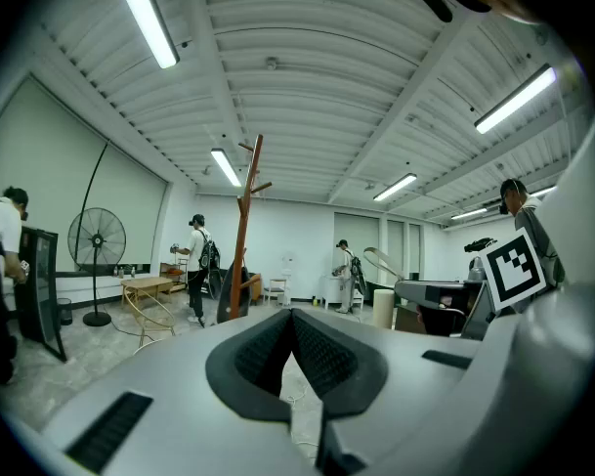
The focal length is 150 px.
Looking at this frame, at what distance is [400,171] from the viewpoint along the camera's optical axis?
3.05 meters

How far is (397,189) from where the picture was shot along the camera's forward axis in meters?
3.11

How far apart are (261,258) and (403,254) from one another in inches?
211.07

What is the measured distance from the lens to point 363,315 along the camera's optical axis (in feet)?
11.69

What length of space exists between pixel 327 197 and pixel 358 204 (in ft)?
3.71

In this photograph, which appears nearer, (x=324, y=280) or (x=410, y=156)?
(x=410, y=156)

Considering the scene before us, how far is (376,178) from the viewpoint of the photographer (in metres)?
3.52

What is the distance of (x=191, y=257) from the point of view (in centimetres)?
221.5

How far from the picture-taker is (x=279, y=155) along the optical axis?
9.938 feet

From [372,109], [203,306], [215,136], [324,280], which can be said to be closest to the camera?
[372,109]

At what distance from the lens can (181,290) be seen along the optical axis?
373.3cm

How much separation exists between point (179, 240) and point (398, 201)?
25.029ft

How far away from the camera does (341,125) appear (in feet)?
6.83

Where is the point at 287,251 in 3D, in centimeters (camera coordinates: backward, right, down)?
(-473.2, -31.2, 44.1)

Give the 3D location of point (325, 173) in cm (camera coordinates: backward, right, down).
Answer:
(-359.3, 72.9, -165.0)

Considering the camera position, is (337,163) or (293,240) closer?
(337,163)

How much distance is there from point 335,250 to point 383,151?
3194 mm

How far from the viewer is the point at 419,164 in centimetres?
262.6

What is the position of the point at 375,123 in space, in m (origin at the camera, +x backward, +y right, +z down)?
(-1.909, 1.280, -1.858)

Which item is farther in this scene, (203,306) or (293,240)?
(293,240)

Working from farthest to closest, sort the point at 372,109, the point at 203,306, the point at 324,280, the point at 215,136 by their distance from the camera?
the point at 324,280, the point at 203,306, the point at 215,136, the point at 372,109

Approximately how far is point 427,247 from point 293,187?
5990 millimetres

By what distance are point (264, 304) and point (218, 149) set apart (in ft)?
12.60
